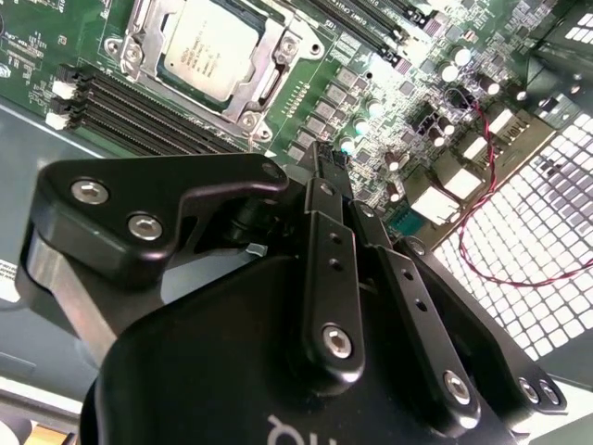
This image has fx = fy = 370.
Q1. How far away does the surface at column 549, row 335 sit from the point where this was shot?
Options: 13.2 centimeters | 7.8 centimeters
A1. 13.2 centimeters

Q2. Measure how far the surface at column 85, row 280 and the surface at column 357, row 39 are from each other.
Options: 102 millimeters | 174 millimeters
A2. 174 millimeters

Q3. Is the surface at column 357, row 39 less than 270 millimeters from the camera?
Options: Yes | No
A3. Yes

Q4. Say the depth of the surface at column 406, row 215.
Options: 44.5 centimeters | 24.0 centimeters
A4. 24.0 centimeters

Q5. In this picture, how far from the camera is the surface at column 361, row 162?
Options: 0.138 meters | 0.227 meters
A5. 0.227 meters

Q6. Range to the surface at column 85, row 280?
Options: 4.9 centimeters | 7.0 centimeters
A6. 7.0 centimeters

